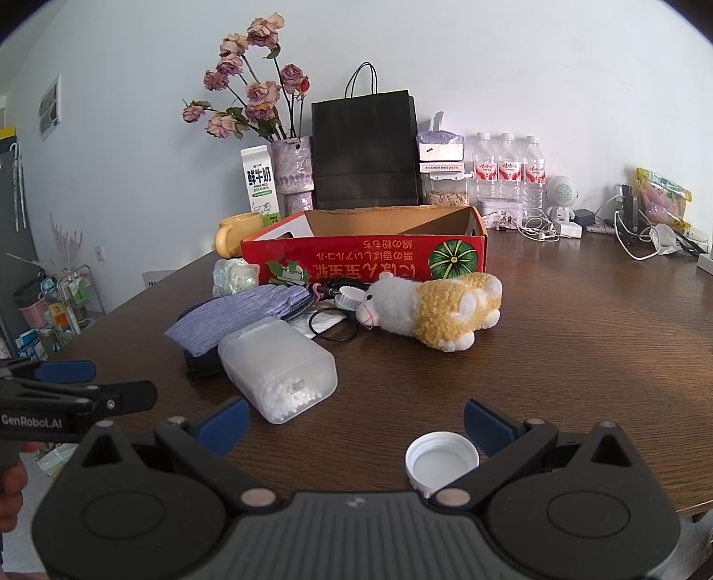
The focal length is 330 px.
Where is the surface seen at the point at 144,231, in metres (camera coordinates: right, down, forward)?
(-0.923, -0.394, 1.189)

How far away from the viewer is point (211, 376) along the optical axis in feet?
0.94

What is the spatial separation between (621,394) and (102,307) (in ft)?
7.26

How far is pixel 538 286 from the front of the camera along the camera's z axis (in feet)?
1.29

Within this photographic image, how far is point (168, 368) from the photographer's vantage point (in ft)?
1.00

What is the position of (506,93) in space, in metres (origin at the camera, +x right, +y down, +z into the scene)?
(0.373, -0.571, 0.619)

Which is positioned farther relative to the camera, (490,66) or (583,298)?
(490,66)

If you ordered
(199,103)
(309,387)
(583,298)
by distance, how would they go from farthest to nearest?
1. (199,103)
2. (583,298)
3. (309,387)

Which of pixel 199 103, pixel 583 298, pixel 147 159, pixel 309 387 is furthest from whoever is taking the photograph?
pixel 147 159

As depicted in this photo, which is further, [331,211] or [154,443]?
[331,211]

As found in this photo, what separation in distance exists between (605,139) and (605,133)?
17 mm

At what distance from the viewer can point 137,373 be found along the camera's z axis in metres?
0.30

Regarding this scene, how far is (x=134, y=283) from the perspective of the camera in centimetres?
135.6

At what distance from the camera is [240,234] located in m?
0.63

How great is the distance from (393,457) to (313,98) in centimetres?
91.6

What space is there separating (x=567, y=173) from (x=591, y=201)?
10.0 cm

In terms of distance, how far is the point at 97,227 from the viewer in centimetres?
128.3

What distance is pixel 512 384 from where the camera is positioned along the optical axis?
23.8 centimetres

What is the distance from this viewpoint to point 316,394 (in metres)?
0.24

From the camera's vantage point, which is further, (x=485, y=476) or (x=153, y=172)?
(x=153, y=172)

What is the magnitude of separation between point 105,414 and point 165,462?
94 millimetres

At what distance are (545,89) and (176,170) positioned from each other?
121.7cm

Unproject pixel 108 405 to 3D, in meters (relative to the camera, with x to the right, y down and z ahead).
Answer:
(-0.128, 0.043, 0.133)
